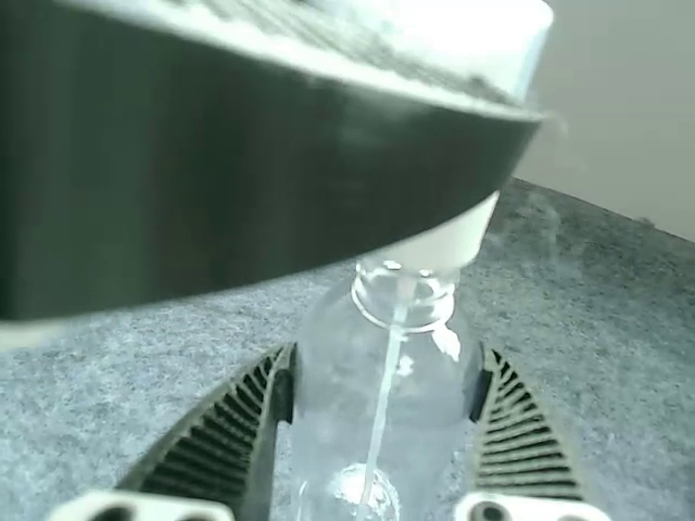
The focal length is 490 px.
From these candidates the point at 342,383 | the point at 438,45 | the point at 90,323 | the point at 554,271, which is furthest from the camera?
the point at 554,271

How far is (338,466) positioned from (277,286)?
0.621ft

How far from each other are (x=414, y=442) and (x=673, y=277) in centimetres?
33.0

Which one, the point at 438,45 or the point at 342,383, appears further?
the point at 342,383

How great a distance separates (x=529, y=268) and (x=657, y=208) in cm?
14.9

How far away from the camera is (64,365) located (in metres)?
0.23

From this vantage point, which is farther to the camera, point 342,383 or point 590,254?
point 590,254

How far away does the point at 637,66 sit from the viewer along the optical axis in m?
0.36

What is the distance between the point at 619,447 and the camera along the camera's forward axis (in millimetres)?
237

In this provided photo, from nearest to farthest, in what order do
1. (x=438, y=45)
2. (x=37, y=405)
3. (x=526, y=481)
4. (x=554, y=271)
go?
(x=438, y=45), (x=526, y=481), (x=37, y=405), (x=554, y=271)

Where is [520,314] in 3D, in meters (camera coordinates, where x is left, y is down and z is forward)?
(-0.100, 0.033, 0.306)

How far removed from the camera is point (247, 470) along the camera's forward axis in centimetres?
8.6

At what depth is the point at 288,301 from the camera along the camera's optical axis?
28.9cm

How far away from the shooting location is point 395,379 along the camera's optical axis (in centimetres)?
10.2

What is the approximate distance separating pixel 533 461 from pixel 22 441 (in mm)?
210

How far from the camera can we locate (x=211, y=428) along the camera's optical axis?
90 millimetres

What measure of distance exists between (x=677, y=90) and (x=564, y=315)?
0.20 metres

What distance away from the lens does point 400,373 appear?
0.333 feet

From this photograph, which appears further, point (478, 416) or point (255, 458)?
point (478, 416)

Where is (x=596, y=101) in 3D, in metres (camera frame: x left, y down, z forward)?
(-0.188, -0.127, 0.391)

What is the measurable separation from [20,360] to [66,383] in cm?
2.8

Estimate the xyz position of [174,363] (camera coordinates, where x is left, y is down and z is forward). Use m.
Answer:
(0.092, 0.051, 0.243)

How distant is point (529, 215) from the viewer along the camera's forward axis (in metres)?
0.40
